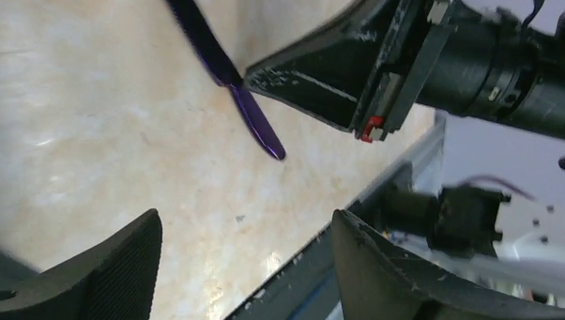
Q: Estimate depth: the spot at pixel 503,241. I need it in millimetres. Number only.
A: 468
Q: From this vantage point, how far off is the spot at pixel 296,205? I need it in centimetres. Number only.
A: 39.1
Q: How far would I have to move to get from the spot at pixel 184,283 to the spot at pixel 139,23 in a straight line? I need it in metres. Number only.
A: 0.173
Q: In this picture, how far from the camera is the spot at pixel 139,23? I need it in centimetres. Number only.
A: 21.2
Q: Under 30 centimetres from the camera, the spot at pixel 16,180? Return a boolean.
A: true
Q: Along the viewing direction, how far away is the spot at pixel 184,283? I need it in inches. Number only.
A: 10.9
